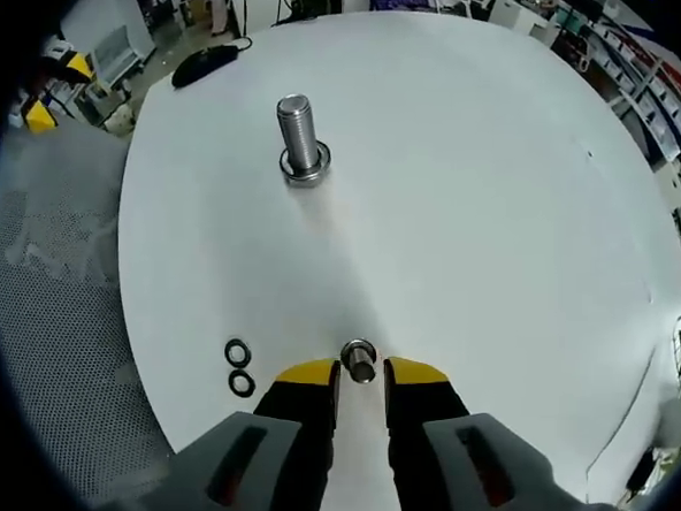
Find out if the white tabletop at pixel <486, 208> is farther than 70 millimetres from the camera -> yes
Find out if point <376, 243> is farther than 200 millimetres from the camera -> no
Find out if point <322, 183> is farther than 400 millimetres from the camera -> no
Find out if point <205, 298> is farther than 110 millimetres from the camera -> yes
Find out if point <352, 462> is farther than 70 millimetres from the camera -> yes
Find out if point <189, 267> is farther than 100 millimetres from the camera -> yes
